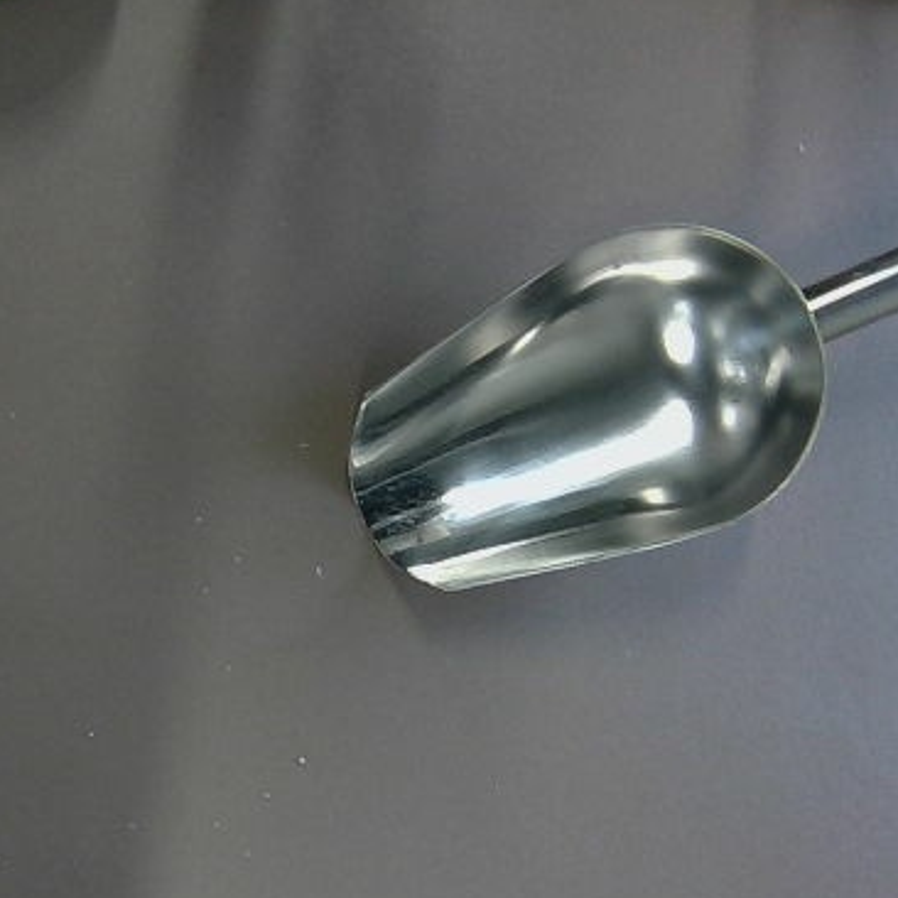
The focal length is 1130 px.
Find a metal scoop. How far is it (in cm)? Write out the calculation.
Location: (629, 401)
Opposite edges: (677, 226), (767, 496)
Span in the image = √((767 − 677)² + (496 − 226)²) = 285 px
True span ≈ 8.9 cm
Depth = focal length × true span ÷ span in the image = 1130 × 8.9 ÷ 285 = 35.3 cm
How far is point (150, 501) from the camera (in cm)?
38.0
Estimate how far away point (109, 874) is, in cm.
36.8
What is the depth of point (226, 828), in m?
0.370
